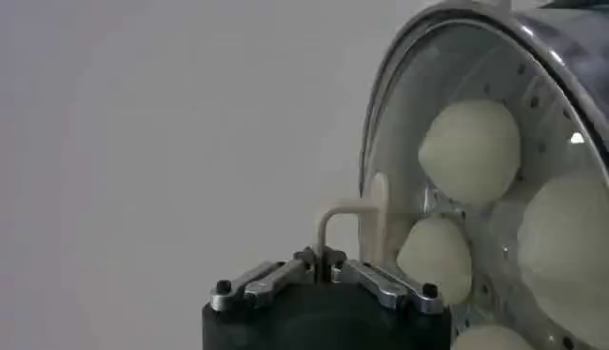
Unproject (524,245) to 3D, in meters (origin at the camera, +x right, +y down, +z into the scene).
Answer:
(0.098, 0.031, 0.137)

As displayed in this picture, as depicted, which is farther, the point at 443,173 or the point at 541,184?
the point at 443,173

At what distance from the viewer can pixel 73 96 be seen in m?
0.50

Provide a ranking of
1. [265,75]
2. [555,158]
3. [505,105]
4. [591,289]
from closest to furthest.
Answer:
[591,289] → [555,158] → [505,105] → [265,75]

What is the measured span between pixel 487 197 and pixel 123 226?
538 mm

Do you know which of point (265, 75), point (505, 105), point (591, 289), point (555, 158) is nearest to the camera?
point (591, 289)

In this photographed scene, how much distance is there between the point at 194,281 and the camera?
55.6 centimetres

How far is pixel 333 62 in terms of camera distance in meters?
0.52

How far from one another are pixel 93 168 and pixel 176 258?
20.3cm

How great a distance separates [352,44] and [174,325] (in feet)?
1.92

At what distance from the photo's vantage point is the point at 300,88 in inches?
20.68

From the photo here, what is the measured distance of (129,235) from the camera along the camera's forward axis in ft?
1.74

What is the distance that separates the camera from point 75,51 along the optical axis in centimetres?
49.6

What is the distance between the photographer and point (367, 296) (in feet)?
0.43

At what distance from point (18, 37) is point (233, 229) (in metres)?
0.45

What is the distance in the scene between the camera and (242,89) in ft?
1.70

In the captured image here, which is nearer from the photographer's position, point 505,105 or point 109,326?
point 505,105

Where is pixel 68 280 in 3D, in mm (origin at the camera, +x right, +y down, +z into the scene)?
(-400, 179, 533)

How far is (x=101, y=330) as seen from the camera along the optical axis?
1.793 ft

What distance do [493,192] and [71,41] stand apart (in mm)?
613

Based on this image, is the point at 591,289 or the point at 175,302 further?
the point at 175,302

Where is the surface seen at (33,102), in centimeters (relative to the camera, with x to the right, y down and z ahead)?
(-43.2, -11.8, 50.1)

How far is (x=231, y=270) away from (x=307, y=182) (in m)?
0.21
